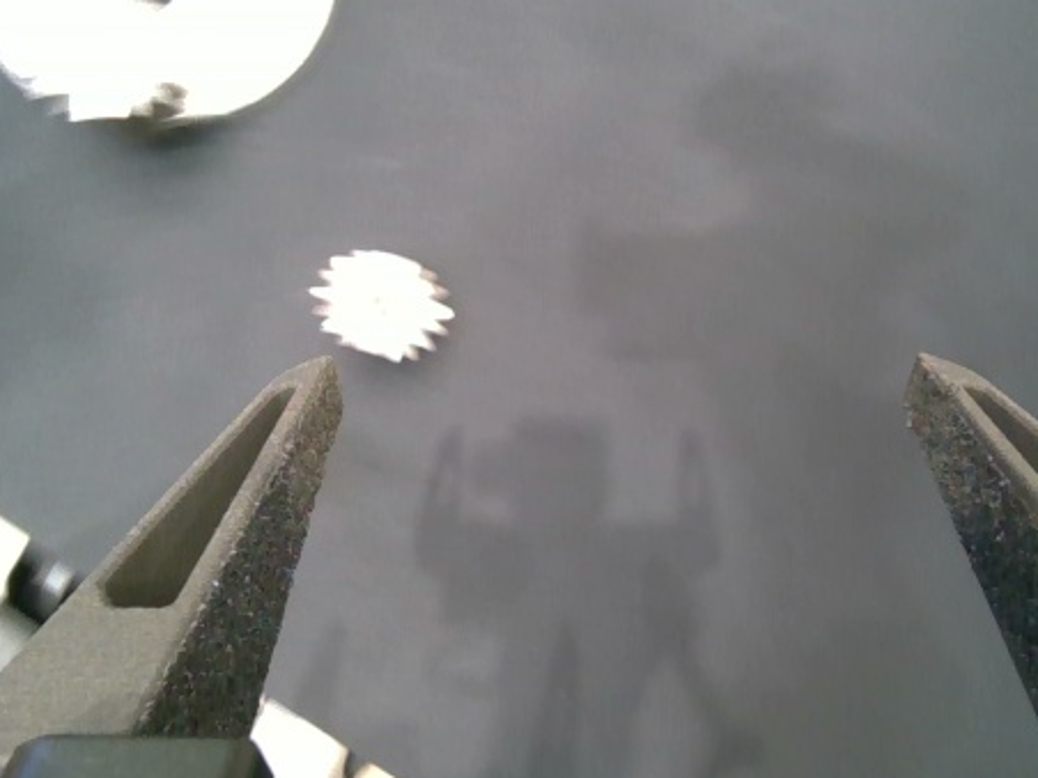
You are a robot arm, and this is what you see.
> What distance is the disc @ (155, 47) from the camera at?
It's 32.2 centimetres away.
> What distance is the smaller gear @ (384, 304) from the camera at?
It's 30.1 centimetres away.
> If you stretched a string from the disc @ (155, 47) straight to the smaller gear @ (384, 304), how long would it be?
About 15.8 centimetres.
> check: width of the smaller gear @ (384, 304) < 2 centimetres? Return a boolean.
false
